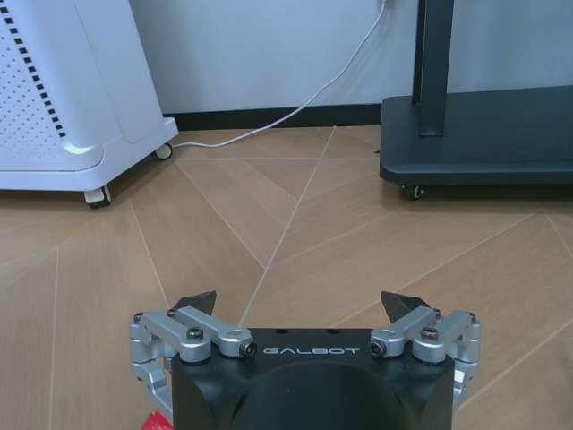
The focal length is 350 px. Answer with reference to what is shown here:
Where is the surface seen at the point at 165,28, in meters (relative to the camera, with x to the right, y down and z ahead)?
(-0.336, -0.550, 1.007)

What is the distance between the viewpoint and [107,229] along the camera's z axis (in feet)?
2.184

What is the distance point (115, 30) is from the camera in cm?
71.2

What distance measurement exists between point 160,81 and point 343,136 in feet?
1.994

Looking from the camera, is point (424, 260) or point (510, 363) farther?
point (424, 260)

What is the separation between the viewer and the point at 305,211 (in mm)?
634

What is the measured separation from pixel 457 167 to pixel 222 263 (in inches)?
15.12

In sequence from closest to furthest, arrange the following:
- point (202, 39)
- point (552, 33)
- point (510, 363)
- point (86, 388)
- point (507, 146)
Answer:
point (510, 363) → point (86, 388) → point (507, 146) → point (552, 33) → point (202, 39)

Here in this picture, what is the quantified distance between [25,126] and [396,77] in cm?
83.6

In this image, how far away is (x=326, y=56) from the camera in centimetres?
92.6

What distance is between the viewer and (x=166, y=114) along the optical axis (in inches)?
45.36

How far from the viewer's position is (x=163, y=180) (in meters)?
0.833

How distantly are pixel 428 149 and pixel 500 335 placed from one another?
1.068 feet

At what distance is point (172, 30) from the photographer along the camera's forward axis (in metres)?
1.006

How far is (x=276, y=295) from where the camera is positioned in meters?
0.465

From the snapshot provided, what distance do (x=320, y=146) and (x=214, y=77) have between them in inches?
16.22

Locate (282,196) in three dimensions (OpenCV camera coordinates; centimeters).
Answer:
(0.2, -4.2, 69.6)

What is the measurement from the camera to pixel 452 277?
452 mm

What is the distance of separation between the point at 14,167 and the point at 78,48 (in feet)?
0.917

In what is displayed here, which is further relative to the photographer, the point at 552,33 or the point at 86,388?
the point at 552,33

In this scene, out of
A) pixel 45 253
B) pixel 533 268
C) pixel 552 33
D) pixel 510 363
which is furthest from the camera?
pixel 552 33

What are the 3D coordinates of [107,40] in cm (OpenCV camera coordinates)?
(-34.8, -35.5, 69.7)

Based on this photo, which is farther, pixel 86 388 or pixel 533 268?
pixel 533 268
